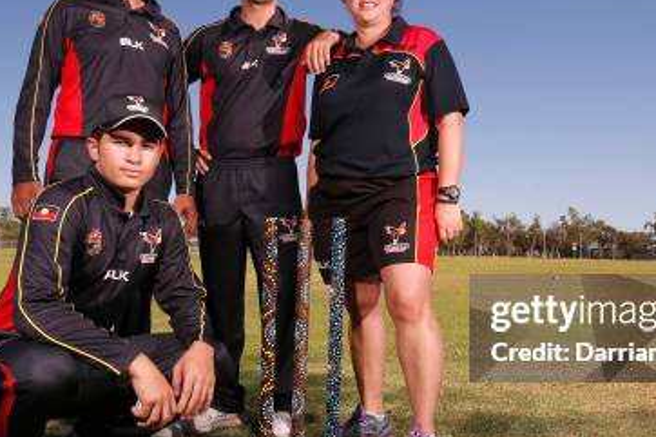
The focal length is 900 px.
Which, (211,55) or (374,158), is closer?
(374,158)

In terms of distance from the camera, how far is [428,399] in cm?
464

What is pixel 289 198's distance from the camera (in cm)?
569

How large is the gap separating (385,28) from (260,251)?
1.69 m

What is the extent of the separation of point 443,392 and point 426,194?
127 inches

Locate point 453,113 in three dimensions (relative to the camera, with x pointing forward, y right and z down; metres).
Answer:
(4.82, 0.68, -0.57)

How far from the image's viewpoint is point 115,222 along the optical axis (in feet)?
13.6

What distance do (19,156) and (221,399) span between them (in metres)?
1.99

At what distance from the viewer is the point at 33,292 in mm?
3831

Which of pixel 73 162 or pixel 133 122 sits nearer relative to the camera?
pixel 133 122

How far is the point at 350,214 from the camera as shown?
489 centimetres

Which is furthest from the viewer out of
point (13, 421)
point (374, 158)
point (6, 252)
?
point (6, 252)

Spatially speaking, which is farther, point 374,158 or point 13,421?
point 374,158

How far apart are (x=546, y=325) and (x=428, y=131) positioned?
11716 millimetres

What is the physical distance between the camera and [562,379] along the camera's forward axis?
8391 mm

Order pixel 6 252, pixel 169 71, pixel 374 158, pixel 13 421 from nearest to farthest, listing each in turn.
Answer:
pixel 13 421, pixel 374 158, pixel 169 71, pixel 6 252

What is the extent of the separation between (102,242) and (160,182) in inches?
52.6

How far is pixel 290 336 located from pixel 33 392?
2.26 meters

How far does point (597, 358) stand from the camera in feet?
31.6

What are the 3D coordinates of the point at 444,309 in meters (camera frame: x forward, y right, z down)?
(18.61, 2.44, 1.89)

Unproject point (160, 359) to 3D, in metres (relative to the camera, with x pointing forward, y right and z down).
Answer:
(4.13, -0.76, 0.64)

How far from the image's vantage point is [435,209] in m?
4.82

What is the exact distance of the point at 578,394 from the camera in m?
7.53
